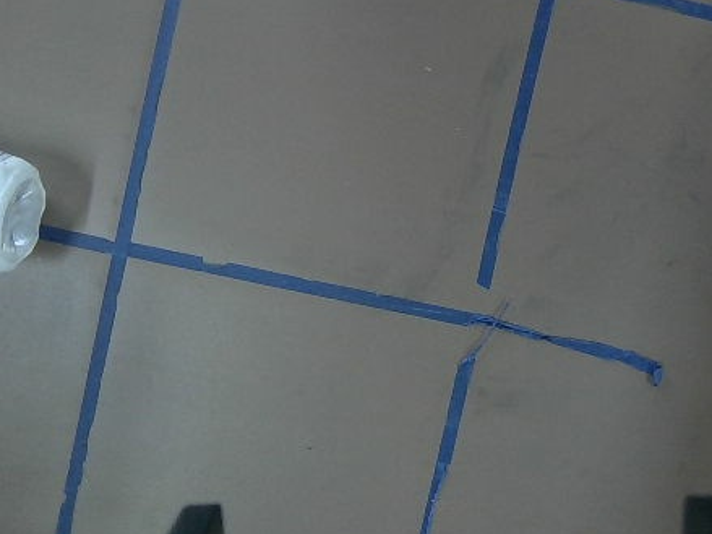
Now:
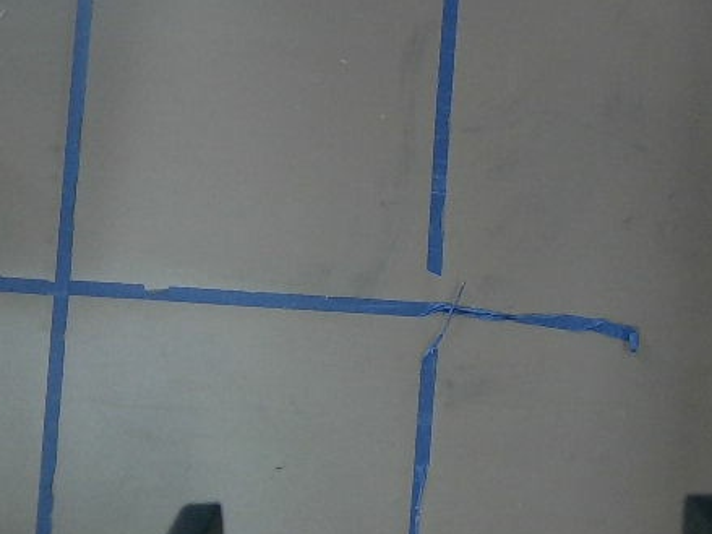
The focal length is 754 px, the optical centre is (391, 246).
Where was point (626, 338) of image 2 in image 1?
[651, 372]
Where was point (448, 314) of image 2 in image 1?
[490, 326]
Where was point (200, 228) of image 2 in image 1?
[265, 210]
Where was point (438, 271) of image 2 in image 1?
[487, 285]
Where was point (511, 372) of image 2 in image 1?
[540, 389]
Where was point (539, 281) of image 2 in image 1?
[579, 308]
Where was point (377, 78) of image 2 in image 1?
[457, 91]
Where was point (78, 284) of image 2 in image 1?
[137, 248]
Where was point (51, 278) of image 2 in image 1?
[111, 237]
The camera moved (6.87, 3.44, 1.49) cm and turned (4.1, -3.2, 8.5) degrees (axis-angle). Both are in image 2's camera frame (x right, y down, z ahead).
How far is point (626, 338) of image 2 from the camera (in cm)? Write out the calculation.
Match in image 1: (651, 372)
Lens distortion: small
Without the rotation = (651, 372) rotated by (-4.1, 3.2, -8.5) degrees = (723, 387)
Disparity in x = 723 - 626 = 97 px
Pixels from centre = 723 - 391 = 332 px
Depth = (focal length × move right - pixels from centre × move ahead) / disparity = (754 × 6.87 - 332 × 1.49) / 97 = (5179.98 - 494.68) / 97 = 4685.3 / 97 = 48.3 cm
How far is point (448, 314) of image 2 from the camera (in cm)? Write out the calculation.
Match in image 1: (490, 326)
Lens distortion: small
Without the rotation = (490, 326) rotated by (-4.1, 3.2, -8.5) degrees = (549, 363)
Disparity in x = 549 - 448 = 101 px
Pixels from centre = 549 - 391 = 158 px
Depth = (focal length × move right - pixels from centre × move ahead) / disparity = (754 × 6.87 - 158 × 1.49) / 101 = (5179.98 - 235.42) / 101 = 4944.56 / 101 = 49.0 cm
